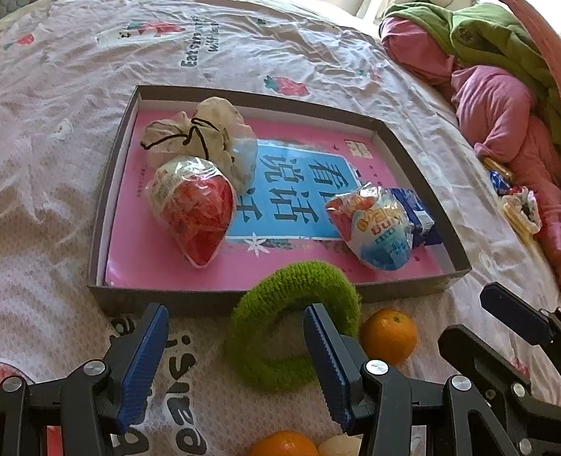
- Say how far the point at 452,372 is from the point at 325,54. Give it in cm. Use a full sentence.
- The distance from the point at 452,372 to the point at 325,54 is 60.6 centimetres.
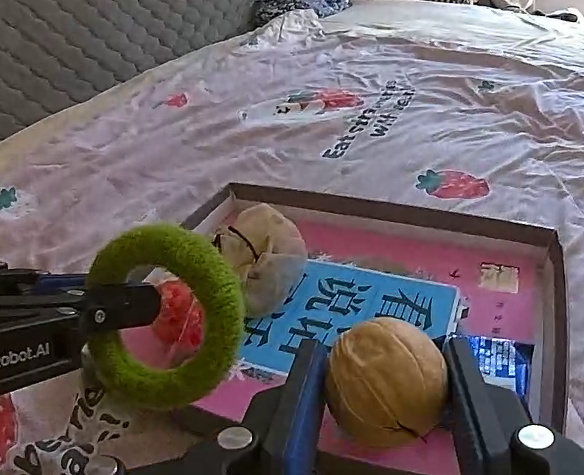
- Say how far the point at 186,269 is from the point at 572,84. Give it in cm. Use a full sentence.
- The distance from the point at 186,269 to the point at 572,84 is 76.3 centimetres.
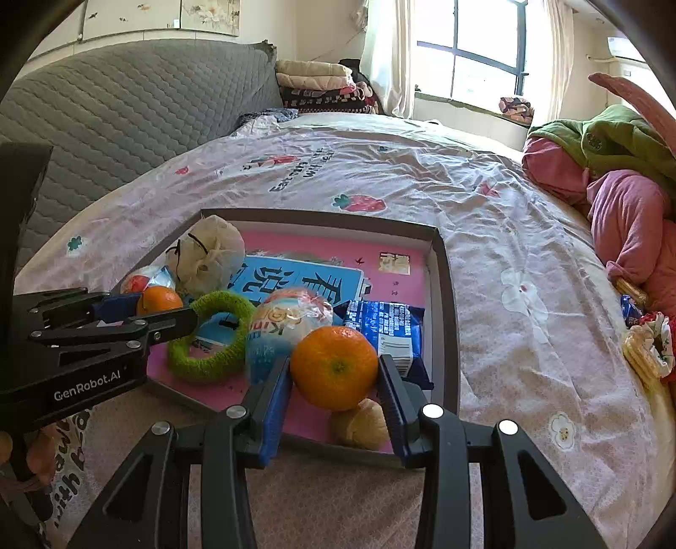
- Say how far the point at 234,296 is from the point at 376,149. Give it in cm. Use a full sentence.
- The distance from the point at 234,296 to the point at 376,149 is 54.6 centimetres.
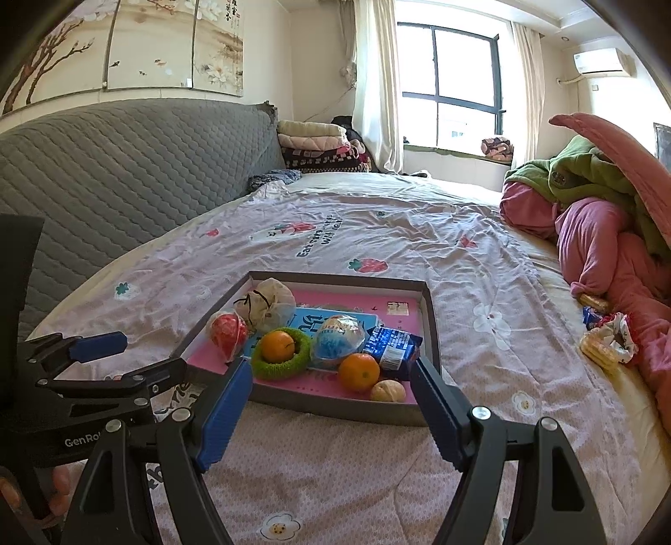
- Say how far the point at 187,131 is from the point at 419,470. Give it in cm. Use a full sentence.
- The distance from the point at 187,131 to the point at 419,470 is 128.3 centimetres.
